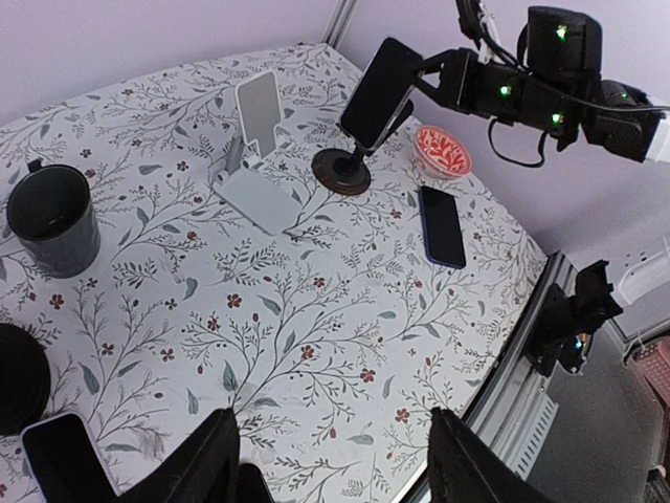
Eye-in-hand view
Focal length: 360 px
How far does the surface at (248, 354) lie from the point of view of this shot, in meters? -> That's 0.347 meters.
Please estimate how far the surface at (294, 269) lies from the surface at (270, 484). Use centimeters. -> Straight line: 24.0 centimeters.
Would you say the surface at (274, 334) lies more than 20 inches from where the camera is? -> No
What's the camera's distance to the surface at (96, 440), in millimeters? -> The depth is 246 millimeters.
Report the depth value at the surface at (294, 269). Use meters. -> Depth: 0.419 meters.
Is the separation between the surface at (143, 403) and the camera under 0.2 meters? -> No
